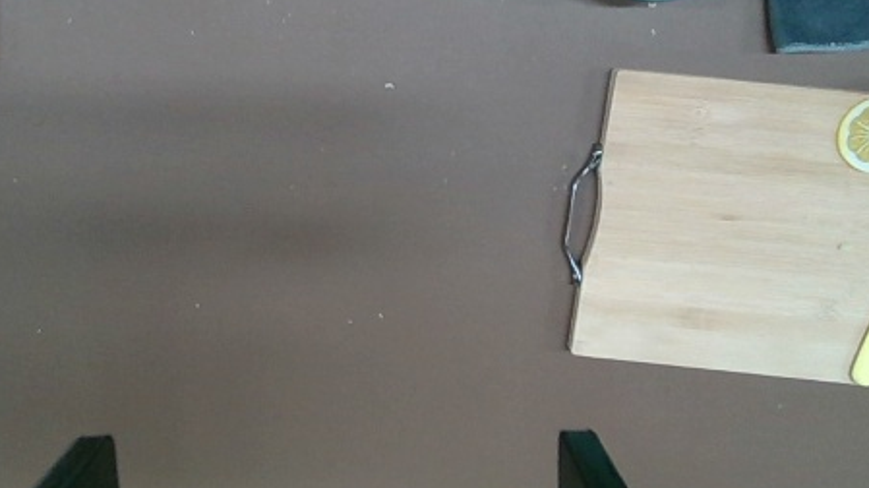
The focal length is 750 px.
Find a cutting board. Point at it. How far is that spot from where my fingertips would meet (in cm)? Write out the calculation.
Where the fingertips would meet: at (339, 444), depth ≈ 16.4 cm
Cutting board: at (740, 254), depth ≈ 59.6 cm
Forward = object depth - fingertip depth = 59.6 - 16.4 = 43.2 cm
Right of the fingertips ≈ 29.1 cm
Down from the fingertips ≈ 0.7 cm
Straight-line distance = √(forward² + right² + down²) = √(43.2² + 29.1² + 0.7²) = 52.1 cm
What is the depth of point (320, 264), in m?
0.627
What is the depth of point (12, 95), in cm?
60.8
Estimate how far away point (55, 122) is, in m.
0.611
